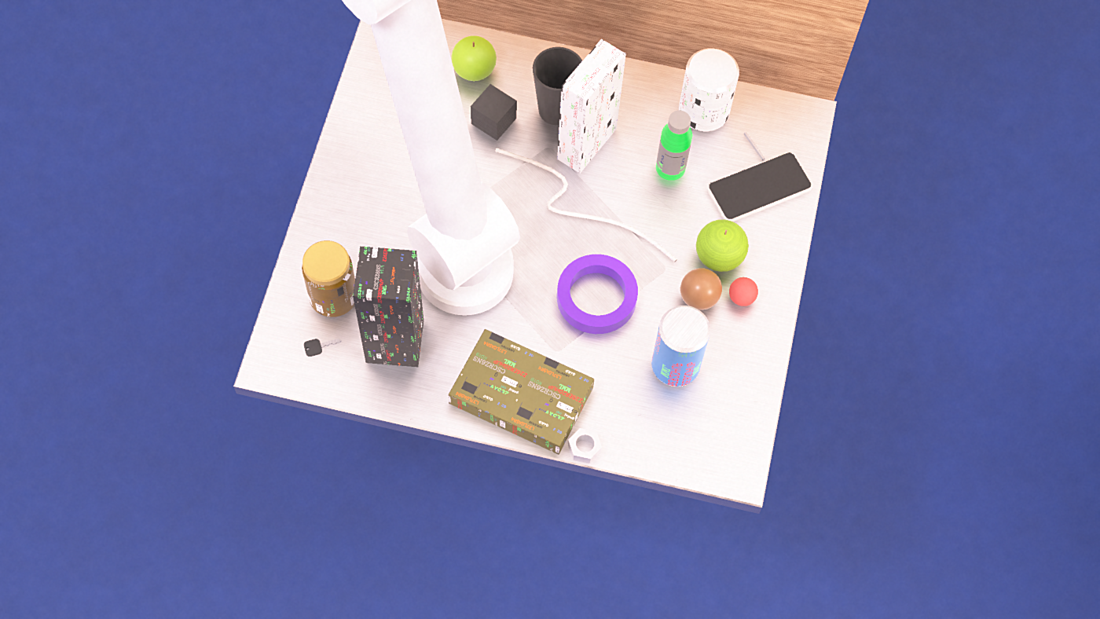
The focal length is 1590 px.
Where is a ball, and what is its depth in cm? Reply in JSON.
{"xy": [701, 288], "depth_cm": 213.5}
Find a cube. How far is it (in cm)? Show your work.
Pixel: (493, 111)
Edge pixels: (476, 100), (511, 124)
Apparent span = sqrt((511 - 476)^2 + (124 - 100)^2) = 42 px
Physical span ≈ 6.0 cm
Distance = focal length * physical span / apparent span = 1590 * 6.0 / 42 = 227.1 cm
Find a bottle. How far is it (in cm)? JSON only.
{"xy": [674, 146], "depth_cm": 218.6}
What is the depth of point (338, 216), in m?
2.228
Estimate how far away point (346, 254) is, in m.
2.079
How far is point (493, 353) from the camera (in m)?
2.109
